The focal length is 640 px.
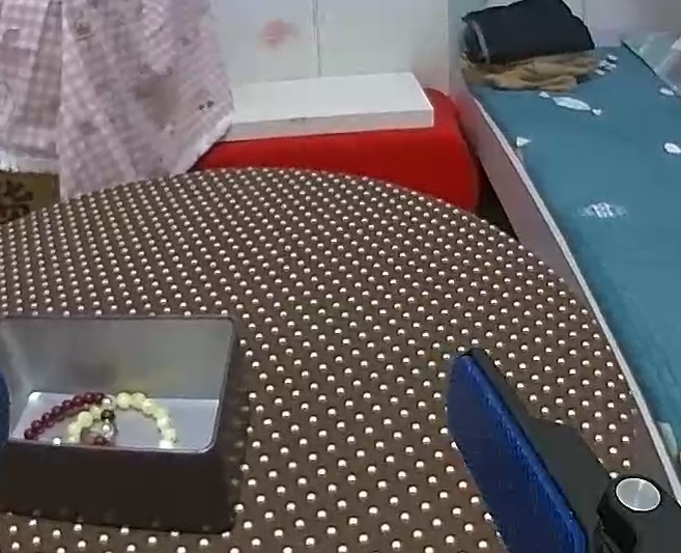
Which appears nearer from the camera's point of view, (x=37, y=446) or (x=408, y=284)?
(x=37, y=446)

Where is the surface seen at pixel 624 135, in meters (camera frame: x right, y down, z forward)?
(0.633, -0.285, 1.287)

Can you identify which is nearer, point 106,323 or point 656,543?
point 656,543

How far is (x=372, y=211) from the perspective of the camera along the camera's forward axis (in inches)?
21.63

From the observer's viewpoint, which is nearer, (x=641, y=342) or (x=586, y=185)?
(x=641, y=342)

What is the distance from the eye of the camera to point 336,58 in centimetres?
174.4

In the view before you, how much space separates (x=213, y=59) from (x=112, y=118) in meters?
0.55

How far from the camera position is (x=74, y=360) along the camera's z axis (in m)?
0.35

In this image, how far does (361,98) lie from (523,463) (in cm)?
160.1

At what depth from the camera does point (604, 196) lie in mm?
1099

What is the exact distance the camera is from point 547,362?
1.286ft

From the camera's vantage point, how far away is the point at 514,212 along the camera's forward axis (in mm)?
1312

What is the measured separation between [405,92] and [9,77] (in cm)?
100.7

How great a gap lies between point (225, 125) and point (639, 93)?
1.06 meters

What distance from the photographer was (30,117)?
97.6 centimetres

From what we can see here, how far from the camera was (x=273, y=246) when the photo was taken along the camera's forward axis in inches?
20.15

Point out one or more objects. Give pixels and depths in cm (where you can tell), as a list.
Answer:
- dark red bead bracelet (59, 413)
- open metal tin (119, 494): 28.1 cm
- pale cream bead bracelet (146, 410)

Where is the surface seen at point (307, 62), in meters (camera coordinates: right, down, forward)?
(-0.084, -0.601, 1.745)
